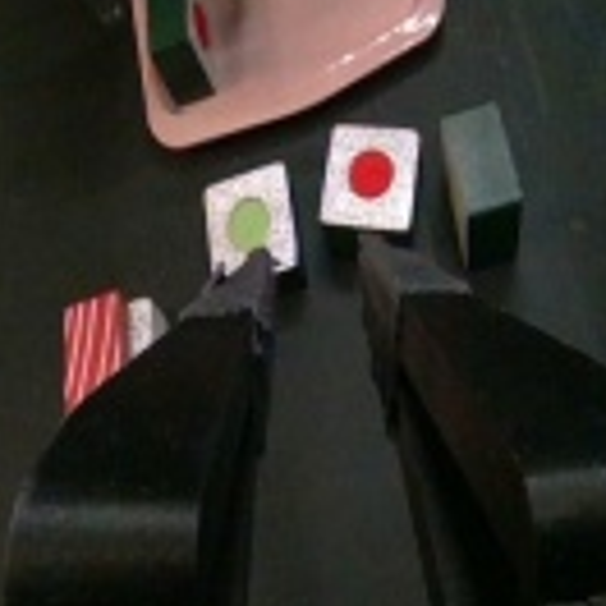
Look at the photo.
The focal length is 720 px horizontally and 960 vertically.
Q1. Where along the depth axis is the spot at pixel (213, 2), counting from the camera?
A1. 36.7 cm.

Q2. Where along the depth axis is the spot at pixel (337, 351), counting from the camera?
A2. 30.4 cm.

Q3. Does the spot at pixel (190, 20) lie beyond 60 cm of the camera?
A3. Nope.

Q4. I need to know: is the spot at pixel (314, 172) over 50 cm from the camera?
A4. Nope.

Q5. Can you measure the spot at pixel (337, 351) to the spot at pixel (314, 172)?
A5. 6.6 cm.

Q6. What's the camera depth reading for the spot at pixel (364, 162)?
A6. 30.1 cm.

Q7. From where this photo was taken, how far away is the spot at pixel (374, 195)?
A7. 29.6 cm.

